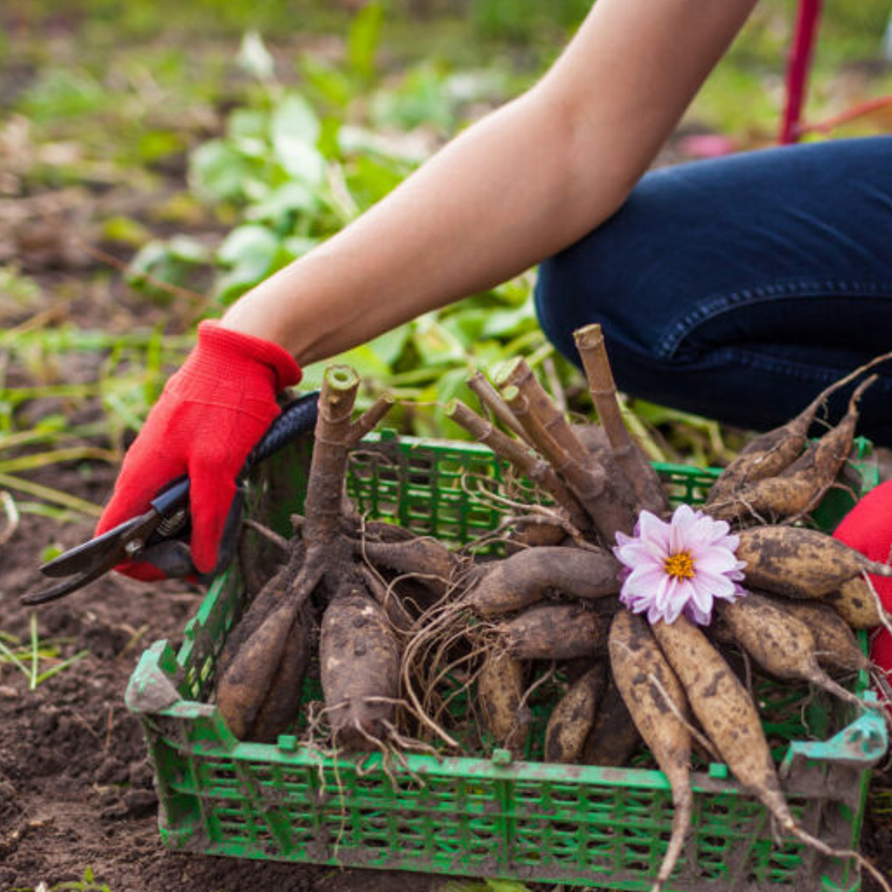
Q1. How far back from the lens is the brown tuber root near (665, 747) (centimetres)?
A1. Roughly 85.8 centimetres

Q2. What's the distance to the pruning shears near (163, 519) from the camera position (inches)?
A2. Roughly 36.9 inches

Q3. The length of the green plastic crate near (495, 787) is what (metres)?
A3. Roughly 0.376 metres

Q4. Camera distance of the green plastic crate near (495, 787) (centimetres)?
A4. Roughly 85.6 centimetres

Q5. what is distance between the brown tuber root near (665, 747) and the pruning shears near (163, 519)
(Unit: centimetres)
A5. Roughly 30.2 centimetres

